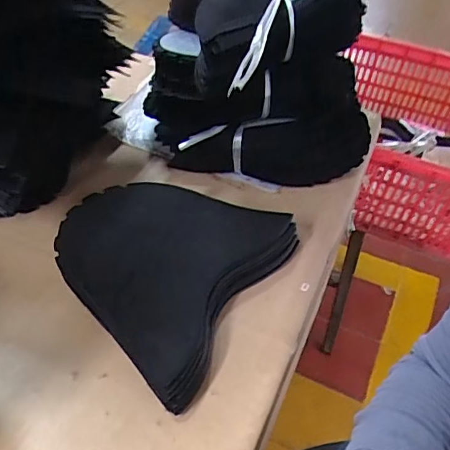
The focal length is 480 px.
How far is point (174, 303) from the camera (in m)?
0.528
